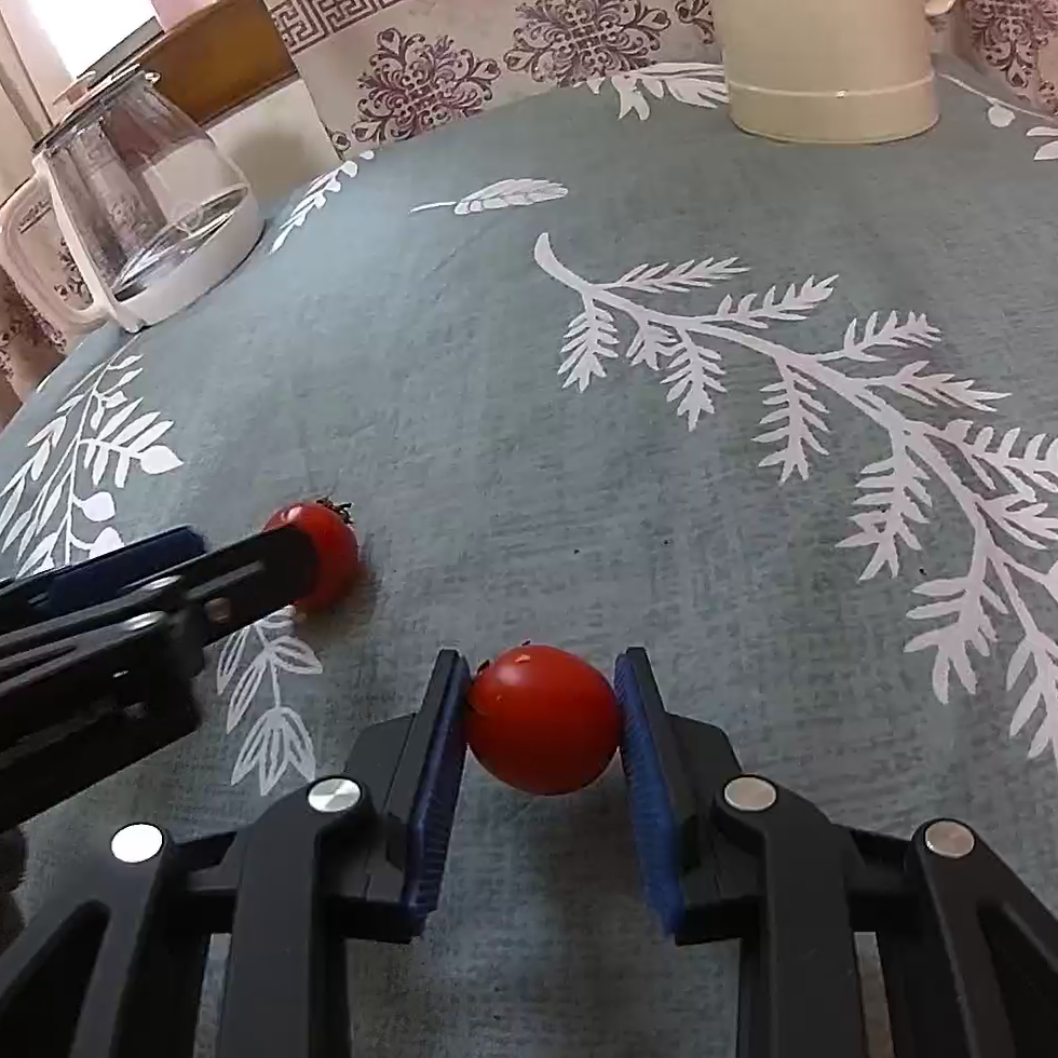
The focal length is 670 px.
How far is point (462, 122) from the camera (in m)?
0.474
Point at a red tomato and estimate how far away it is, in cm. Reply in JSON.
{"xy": [544, 715], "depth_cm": 10.7}
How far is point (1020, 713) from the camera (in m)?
0.100
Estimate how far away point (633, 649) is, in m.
0.120
